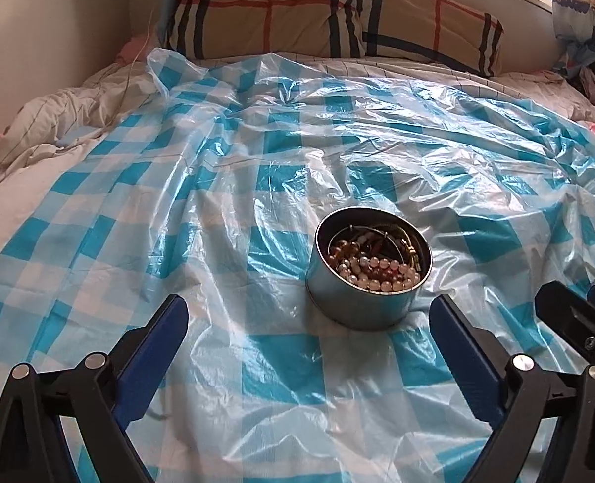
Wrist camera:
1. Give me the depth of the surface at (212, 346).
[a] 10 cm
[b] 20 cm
[b]
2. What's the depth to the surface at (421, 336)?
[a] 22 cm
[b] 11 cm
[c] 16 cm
[a]
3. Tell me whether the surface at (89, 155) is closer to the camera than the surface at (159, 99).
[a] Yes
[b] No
[a]
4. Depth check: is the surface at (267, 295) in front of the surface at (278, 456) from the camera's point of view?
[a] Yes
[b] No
[b]
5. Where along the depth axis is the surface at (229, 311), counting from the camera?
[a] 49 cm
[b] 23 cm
[b]
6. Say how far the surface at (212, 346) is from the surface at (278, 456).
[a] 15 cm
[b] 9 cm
[b]
